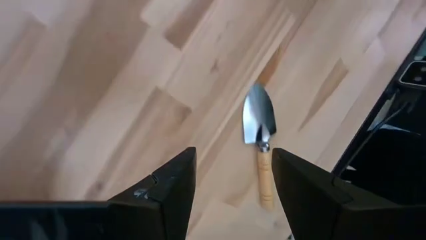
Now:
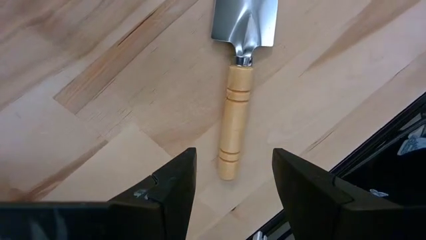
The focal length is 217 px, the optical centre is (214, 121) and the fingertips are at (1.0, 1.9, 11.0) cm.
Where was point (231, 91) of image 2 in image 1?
[261, 165]
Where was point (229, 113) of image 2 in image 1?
[263, 175]
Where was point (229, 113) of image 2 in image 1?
[262, 175]
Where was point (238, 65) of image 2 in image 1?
[261, 152]
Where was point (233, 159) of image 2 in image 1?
[269, 199]
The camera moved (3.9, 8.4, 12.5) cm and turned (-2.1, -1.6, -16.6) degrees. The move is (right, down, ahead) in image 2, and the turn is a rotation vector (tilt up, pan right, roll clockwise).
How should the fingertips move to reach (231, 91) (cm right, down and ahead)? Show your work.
In image 1: (261, 165)
Lens distortion: small
With the camera's turn undone = (261, 165) rotated by (2.1, 1.6, 16.6) degrees = (254, 170)
Parallax in y = 170 - 91 = 79 px
Pixels from centre = 170 - 121 = 49 px
Depth = (focal length · move down - pixels from centre · move ahead) / parallax = (217 · 8.4 - 49 · 12.5) / 79 = (1822.8 - 612.5) / 79 = 1210.3 / 79 = 15.3 cm
Right of the camera = (x - centre x) · depth / focal length = (231 - 214) · 15.3 / 217 = 1.2 cm
Down from the camera = (y - centre y) · depth / focal length = (91 - 121) · 15.3 / 217 = -2.1 cm
Offset = (right, down, depth) - fingertips = (1.2, -2.1, 15.3) - (1.0, 1.9, 11.0) = (0.2, -4.0, 4.3) cm
Between the fingers? no
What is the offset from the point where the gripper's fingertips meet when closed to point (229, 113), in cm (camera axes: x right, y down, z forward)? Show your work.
In image 1: (263, 175)
Lens distortion: small
With the camera's turn undone = (263, 175) rotated by (2.1, 1.6, 16.6) degrees = (253, 180)
Parallax in y = 180 - 113 = 67 px
Pixels from centre = 180 - 121 = 59 px
Depth = (focal length · move down - pixels from centre · move ahead) / parallax = (217 · 8.4 - 59 · 12.5) / 67 = (1822.8 - 737.5) / 67 = 1085.3 / 67 = 16.2 cm
Right of the camera = (x - centre x) · depth / focal length = (229 - 214) · 16.2 / 217 = 1.1 cm
Down from the camera = (y - centre y) · depth / focal length = (113 - 121) · 16.2 / 217 = -0.6 cm
Offset = (right, down, depth) - fingertips = (1.1, -0.6, 16.2) - (1.0, 1.9, 11.0) = (0.1, -2.5, 5.2) cm
Between the fingers? no
